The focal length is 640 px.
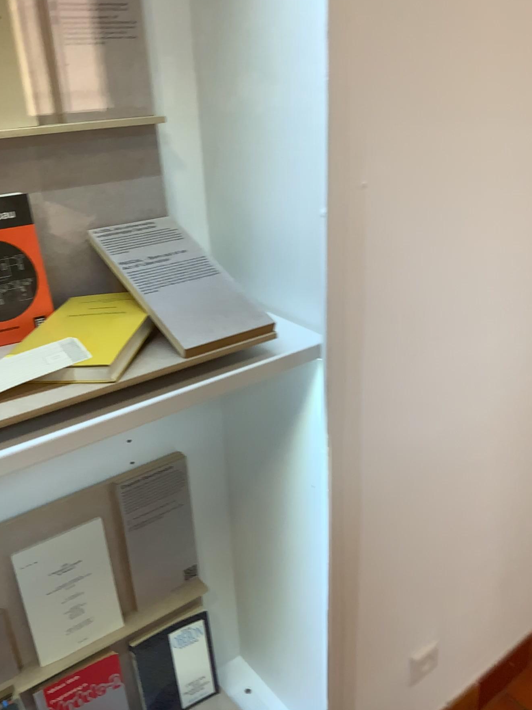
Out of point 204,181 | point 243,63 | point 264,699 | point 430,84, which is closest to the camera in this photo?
point 430,84

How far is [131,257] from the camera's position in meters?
0.97

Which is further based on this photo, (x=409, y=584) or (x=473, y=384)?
(x=409, y=584)

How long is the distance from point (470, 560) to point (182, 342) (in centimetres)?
91

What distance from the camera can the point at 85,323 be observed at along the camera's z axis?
90 centimetres

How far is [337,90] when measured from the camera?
2.66 feet

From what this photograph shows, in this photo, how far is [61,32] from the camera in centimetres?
91

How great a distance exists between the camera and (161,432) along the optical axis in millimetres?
1255

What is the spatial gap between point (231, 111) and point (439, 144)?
1.09 feet

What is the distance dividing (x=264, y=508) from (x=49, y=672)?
1.66 ft

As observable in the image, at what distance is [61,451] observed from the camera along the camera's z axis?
0.76 metres

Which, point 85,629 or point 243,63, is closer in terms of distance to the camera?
point 243,63

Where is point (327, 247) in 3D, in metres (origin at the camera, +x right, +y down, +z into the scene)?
(0.08, -0.15, 0.88)

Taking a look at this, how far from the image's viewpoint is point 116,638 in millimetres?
1298

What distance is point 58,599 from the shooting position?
121 centimetres

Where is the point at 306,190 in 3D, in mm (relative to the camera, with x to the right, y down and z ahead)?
(60, -240, 941)

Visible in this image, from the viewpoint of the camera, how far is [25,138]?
3.00 feet

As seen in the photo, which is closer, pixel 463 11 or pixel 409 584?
pixel 463 11

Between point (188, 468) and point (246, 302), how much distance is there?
0.53 meters

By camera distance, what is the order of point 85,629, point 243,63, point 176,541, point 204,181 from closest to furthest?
point 243,63
point 204,181
point 85,629
point 176,541

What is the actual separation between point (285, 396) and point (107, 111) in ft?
1.79

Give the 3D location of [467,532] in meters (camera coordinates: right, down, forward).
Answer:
(0.42, 0.37, 1.35)

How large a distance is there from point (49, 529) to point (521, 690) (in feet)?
4.35
